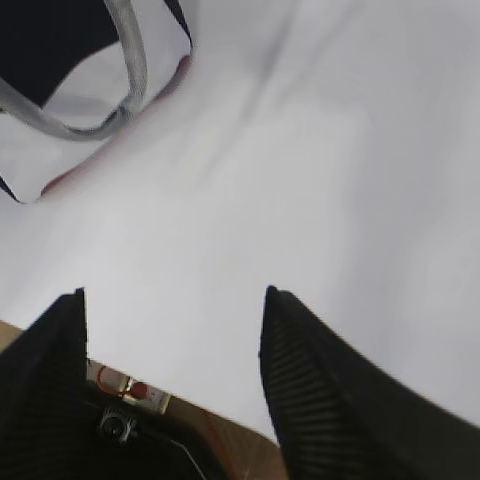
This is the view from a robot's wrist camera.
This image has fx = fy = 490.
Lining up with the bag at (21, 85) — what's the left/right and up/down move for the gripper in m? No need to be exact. left: 0.10 / up: 0.02
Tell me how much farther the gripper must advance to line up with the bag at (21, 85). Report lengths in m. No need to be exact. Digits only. 0.25
